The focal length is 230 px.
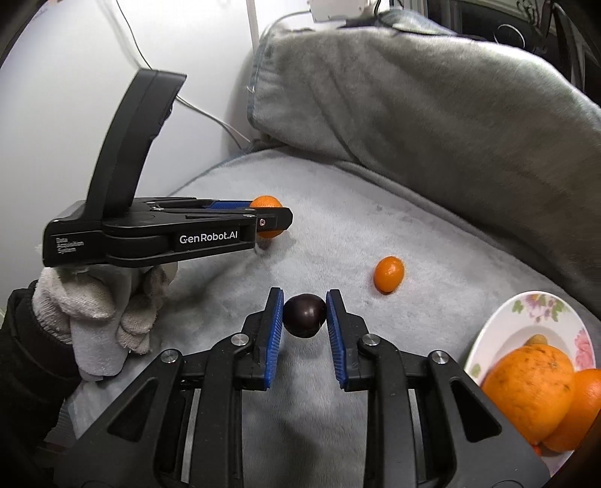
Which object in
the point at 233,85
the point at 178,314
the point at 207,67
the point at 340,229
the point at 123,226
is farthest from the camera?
the point at 233,85

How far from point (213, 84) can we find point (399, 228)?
1.086 feet

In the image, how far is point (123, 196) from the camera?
8.6 cm

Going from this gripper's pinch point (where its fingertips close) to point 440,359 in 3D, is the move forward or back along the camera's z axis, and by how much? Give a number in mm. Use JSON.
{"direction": "back", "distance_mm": 69}

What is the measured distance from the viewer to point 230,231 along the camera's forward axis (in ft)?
0.384

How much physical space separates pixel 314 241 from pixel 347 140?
0.153 metres

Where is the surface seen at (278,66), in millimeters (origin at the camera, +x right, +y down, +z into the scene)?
(-34, -251, 273)

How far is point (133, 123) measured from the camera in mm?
78

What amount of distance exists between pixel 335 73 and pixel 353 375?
295 millimetres

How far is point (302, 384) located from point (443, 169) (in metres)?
0.233

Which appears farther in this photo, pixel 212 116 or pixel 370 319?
pixel 212 116

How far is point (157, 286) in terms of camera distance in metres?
0.129

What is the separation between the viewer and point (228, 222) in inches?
4.52

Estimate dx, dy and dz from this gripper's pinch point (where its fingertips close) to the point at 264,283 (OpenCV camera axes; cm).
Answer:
(-3.2, 0.3, 6.0)

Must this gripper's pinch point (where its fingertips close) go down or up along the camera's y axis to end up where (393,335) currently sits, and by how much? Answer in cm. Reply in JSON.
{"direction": "down", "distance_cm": 3.4}

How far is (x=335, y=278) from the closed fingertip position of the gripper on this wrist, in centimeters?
6.3

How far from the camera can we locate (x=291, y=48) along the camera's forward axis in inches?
9.61

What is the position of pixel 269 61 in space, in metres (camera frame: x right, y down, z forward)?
(-0.047, -0.262, 0.272)

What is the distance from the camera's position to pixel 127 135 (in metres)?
0.078

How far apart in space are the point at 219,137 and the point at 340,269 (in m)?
0.294

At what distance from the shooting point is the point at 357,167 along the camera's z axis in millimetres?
293

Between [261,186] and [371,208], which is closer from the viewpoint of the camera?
[371,208]

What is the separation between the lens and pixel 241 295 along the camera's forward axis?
0.596 ft

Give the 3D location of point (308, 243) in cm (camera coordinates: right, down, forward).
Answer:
(0.7, 0.7, 21.5)

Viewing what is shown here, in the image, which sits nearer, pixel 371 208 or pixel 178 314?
pixel 178 314

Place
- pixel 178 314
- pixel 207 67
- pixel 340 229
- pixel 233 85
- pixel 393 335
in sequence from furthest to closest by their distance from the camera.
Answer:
pixel 233 85 > pixel 207 67 > pixel 340 229 > pixel 178 314 > pixel 393 335

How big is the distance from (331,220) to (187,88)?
279 millimetres
